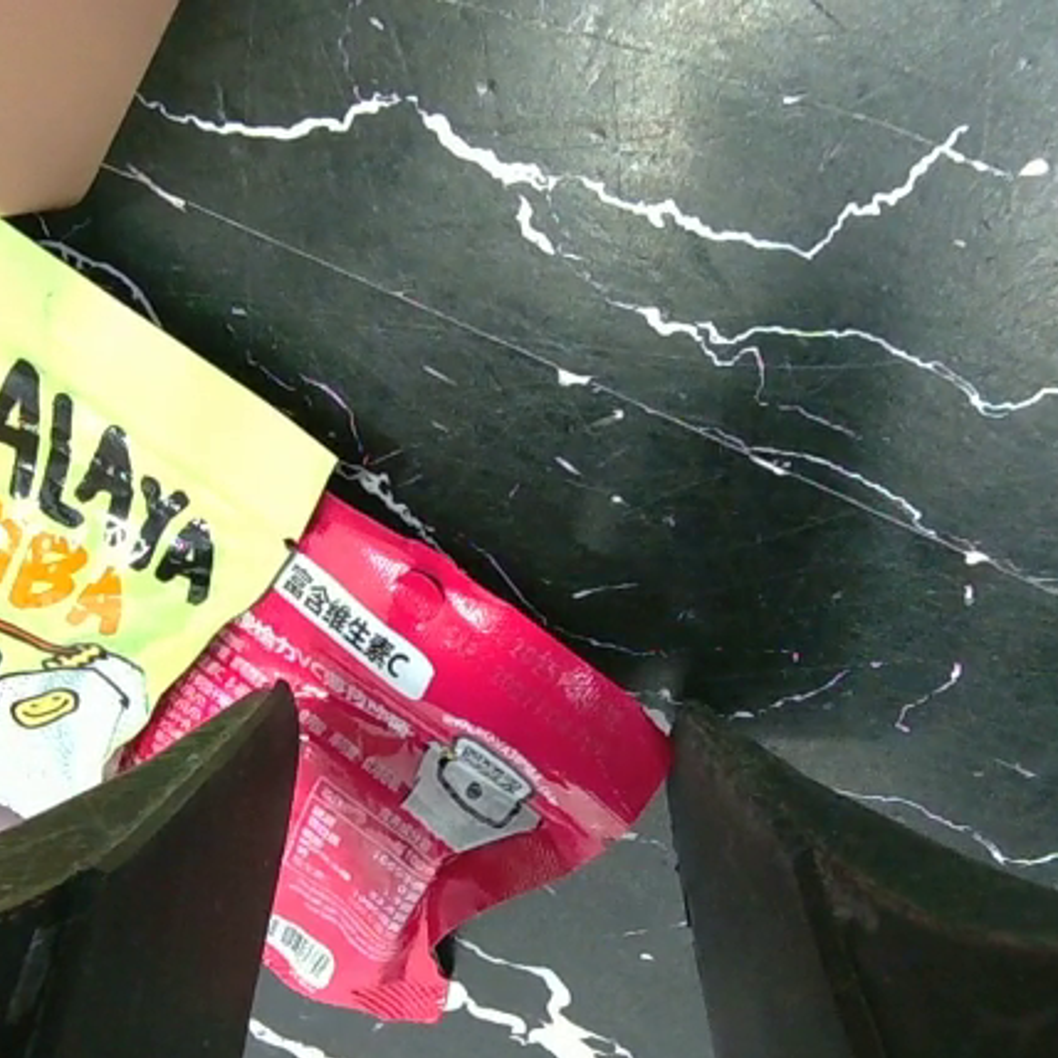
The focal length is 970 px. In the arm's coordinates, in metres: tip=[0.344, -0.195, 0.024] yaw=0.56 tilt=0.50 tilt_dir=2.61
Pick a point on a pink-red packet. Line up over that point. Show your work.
Pink-red packet: pixel (470, 765)
Spot straight below the gripper: (476, 722)
Error right in the picture ~ 0.000 m
Error up in the picture ~ -0.005 m
Picture right, in the arm's axes = (cos(yaw), sin(yaw)) = (cos(0.56), sin(0.56)) = (0.847, 0.531)
Picture up, in the arm's axes = (-sin(yaw), cos(yaw)) = (-0.531, 0.847)
Move = error right * picture right + error up * picture up = 0.000 * (0.847, 0.531) + (-0.005) * (-0.531, 0.847) = (0.003, -0.004) m
Goal = tip + move = (0.344, -0.195) + (0.003, -0.004) = (0.347, -0.199) m
Distance to move = sqrt(0.003**2 + (-0.004)**2) = 0.005 m
Lined up to begin with (within 0.02 m)? 0.005 < 0.02, so yes
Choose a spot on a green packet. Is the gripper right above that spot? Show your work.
Green packet: pixel (53, 500)
Spot straight below the gripper: (476, 722)
Error right in the picture ~ -0.063 m
Error up in the picture ~ 0.033 m
Picture right, in the arm's axes = (cos(yaw), sin(yaw)) = (cos(0.56), sin(0.56)) = (0.847, 0.531)
Picture up, in the arm's axes = (-sin(yaw), cos(yaw)) = (-0.531, 0.847)
Move = error right * picture right + error up * picture up = -0.063 * (0.847, 0.531) + 0.033 * (-0.531, 0.847) = (-0.071, -0.006) m
Goal = tip + move = (0.344, -0.195) + (-0.071, -0.006) = (0.273, -0.201) m
Distance to move = sqrt((-0.071)**2 + (-0.006)**2) = 0.071 m
Lined up (within 0.02 m)? 0.071 >= 0.02, so no
